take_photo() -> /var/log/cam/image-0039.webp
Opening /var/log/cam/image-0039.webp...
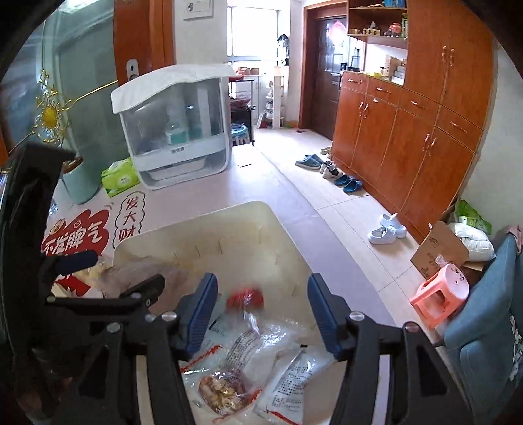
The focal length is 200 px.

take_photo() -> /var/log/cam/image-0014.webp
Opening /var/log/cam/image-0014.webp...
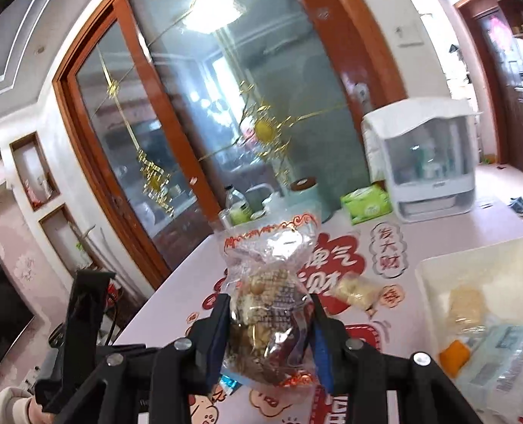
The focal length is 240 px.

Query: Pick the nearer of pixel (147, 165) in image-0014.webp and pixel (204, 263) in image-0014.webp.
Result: Pixel (204, 263) in image-0014.webp.
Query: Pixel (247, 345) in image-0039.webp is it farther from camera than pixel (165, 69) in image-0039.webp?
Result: no
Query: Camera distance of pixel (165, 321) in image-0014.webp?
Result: 0.54 metres or so.
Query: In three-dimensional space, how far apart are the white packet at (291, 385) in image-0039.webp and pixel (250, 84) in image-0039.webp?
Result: 3.06 metres or so.
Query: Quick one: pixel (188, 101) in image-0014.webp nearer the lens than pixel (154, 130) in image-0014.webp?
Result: yes
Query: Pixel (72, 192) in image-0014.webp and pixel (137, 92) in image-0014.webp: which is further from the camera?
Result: My answer is pixel (72, 192) in image-0014.webp.
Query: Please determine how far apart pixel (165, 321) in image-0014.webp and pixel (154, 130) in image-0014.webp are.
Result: ~0.83 metres
